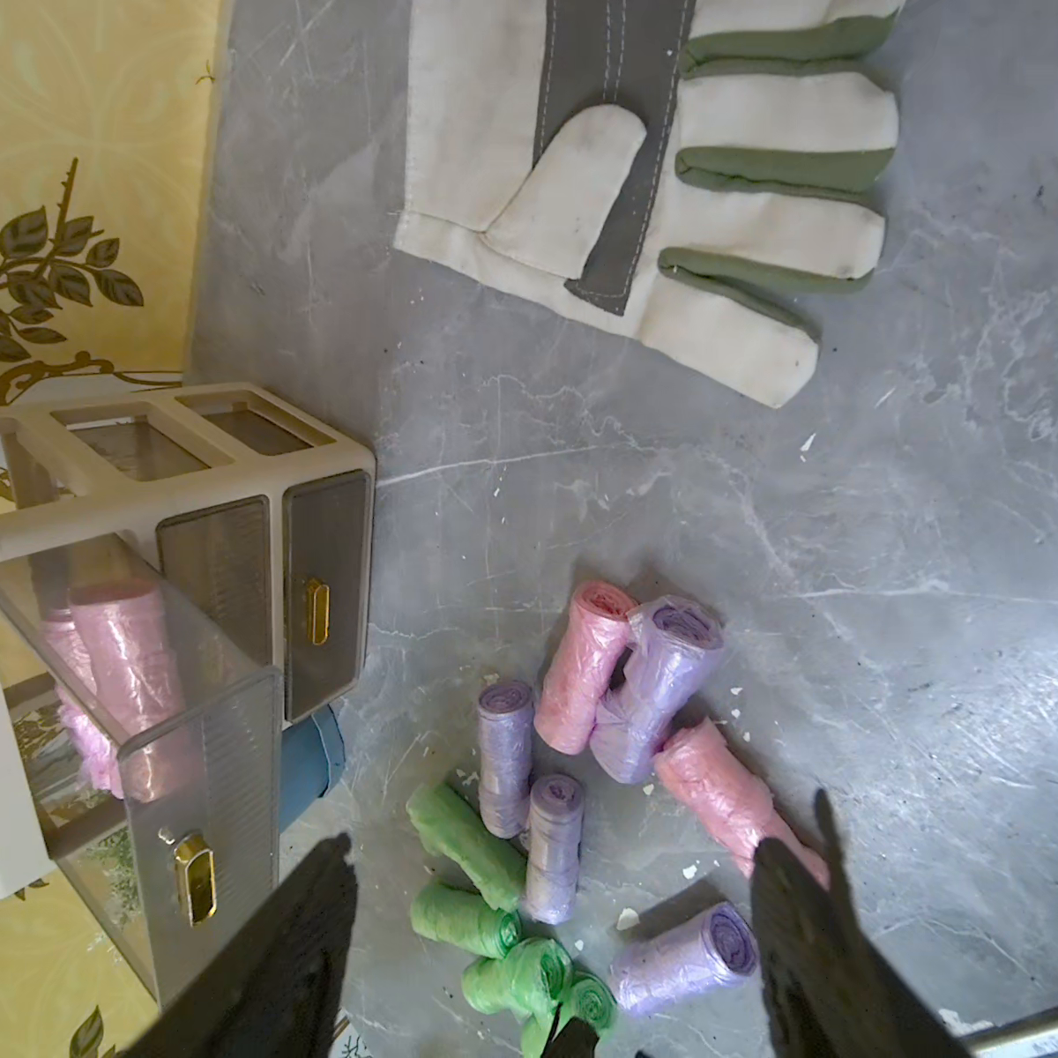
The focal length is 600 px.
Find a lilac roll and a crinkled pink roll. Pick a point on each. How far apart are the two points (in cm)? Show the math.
Lilac roll: pixel (704, 957), depth ≈ 33.9 cm
Crinkled pink roll: pixel (598, 629), depth ≈ 32.2 cm
Difference in the image plane ≈ 18.7 cm
Depth difference = 33.9 - 32.2 = 1.7 cm
Straight-line distance = sqrt(difference in the image plane^2 + depth difference^2) = sqrt(18.7^2 + 1.7^2) = 18.8 cm
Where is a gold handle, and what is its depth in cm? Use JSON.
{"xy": [316, 585], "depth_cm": 42.0}
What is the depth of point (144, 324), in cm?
54.0
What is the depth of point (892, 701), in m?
0.276
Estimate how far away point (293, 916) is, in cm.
7.7
